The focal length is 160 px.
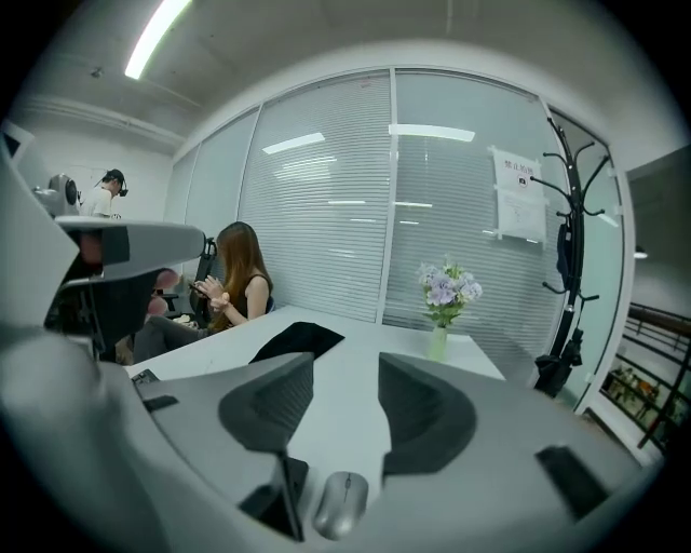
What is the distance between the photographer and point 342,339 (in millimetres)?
597

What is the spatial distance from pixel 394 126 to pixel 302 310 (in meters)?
1.10

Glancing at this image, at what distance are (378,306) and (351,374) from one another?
410 millimetres

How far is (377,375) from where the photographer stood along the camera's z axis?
1.319ft

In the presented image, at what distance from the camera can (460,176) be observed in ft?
1.95

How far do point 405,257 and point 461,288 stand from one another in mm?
375

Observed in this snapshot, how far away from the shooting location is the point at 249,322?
632mm

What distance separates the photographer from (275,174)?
886mm

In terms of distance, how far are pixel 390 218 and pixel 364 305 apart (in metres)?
0.43

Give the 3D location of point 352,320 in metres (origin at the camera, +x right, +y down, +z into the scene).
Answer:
(0.036, 0.230, 0.796)

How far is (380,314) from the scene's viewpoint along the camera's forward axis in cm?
76.4

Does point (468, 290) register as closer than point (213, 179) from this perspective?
Yes

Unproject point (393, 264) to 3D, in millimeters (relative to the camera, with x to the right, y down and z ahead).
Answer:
(225, -48, 739)

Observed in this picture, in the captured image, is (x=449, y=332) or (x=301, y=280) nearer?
(x=449, y=332)

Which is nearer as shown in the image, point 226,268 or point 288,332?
point 288,332

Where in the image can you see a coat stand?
(567, 270)

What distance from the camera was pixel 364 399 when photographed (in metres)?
0.32

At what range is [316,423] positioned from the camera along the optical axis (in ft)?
0.79
